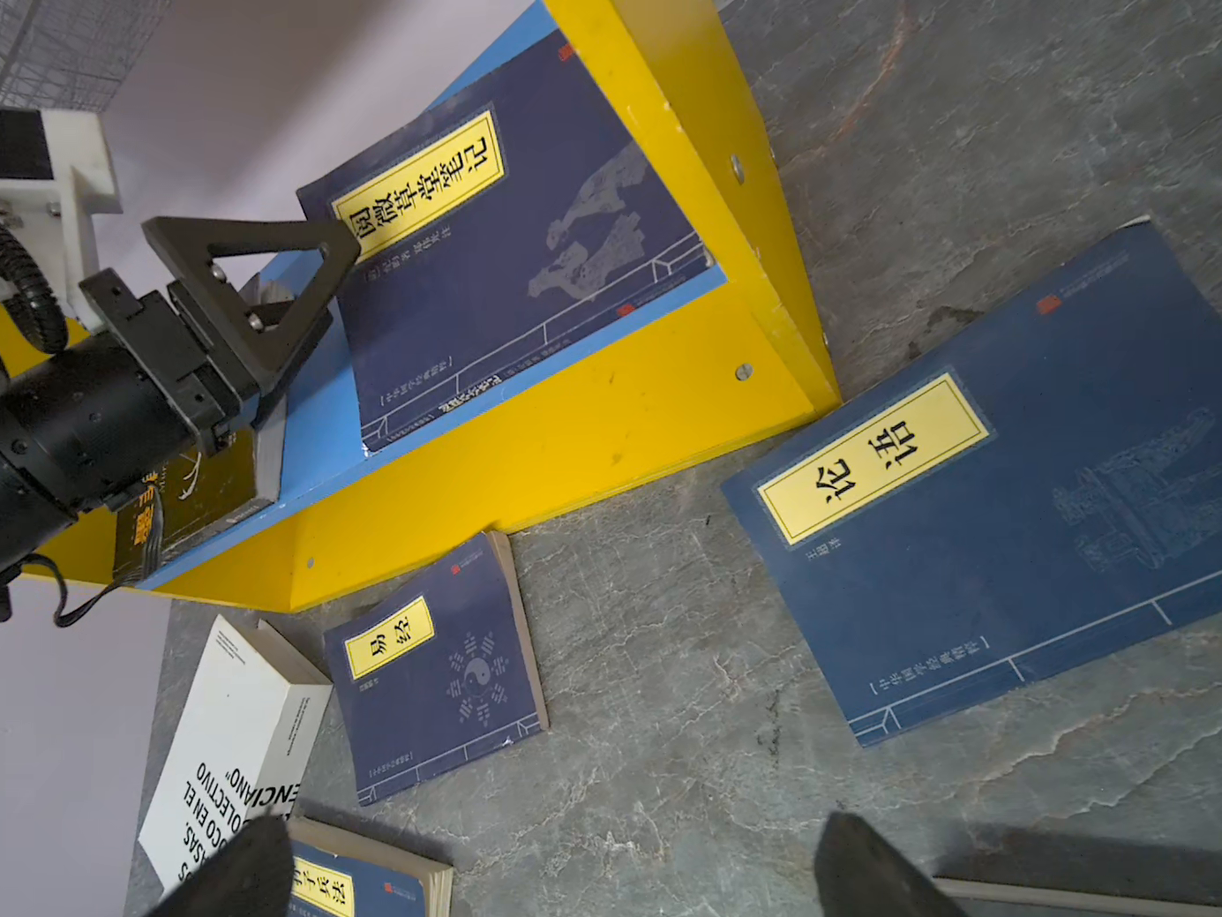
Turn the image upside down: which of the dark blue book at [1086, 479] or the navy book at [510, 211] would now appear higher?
The dark blue book.
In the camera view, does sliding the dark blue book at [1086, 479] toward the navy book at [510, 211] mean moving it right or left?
Left.
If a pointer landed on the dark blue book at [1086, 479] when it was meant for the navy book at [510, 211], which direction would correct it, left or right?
Left.
